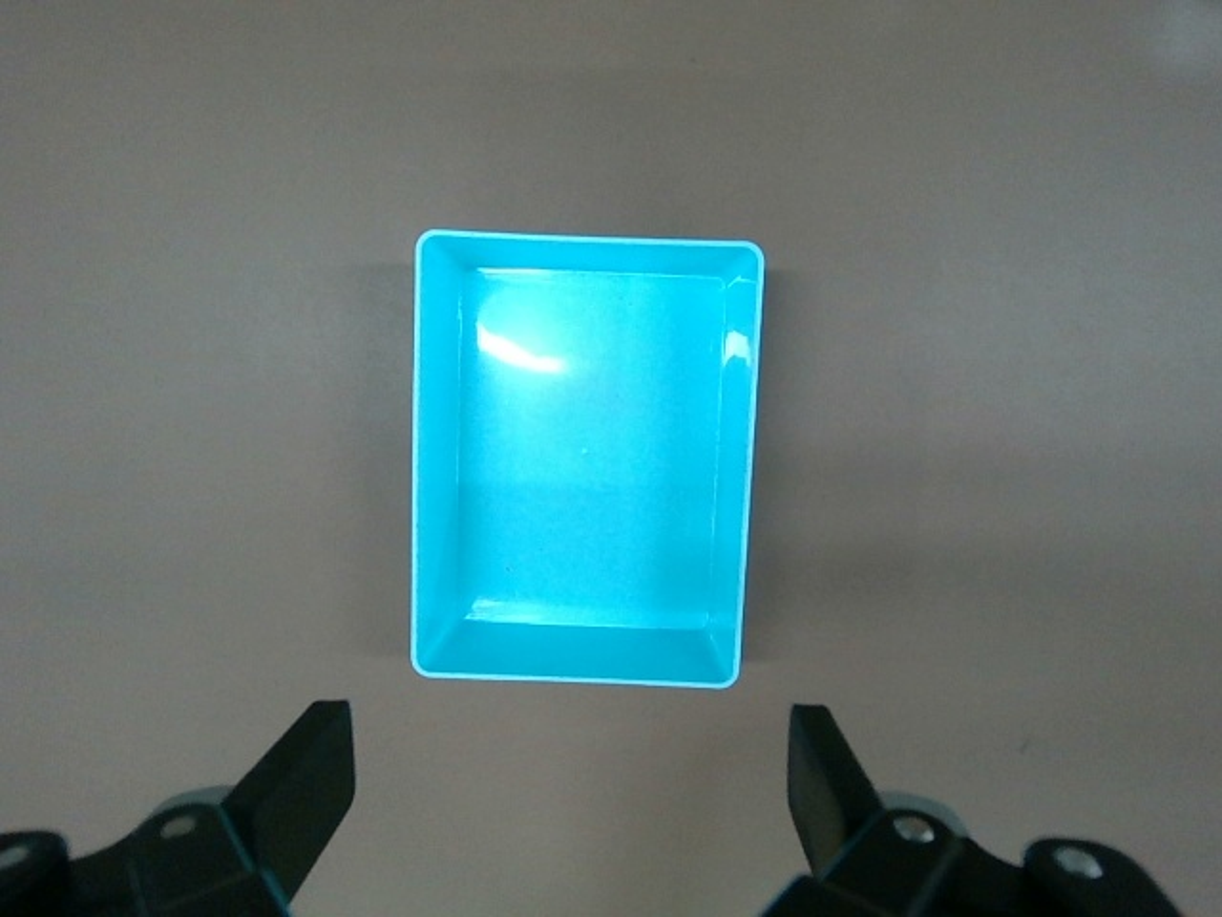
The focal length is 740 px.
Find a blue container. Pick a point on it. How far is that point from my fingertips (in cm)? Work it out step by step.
Where the fingertips would meet: at (570, 746), depth ≈ 16.4 cm
Blue container: at (587, 367), depth ≈ 61.7 cm
Ahead = object depth - fingertip depth = 61.7 - 16.4 = 45.3 cm
Right of the fingertips ≈ -1.4 cm
Down from the fingertips ≈ -14.5 cm
Distance = √(ahead² + right² + down²) = √(45.3² + (-1.4)² + (-14.5)²) = 47.6 cm
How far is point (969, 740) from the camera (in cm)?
65.1
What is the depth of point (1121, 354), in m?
0.62
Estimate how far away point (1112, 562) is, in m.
0.63
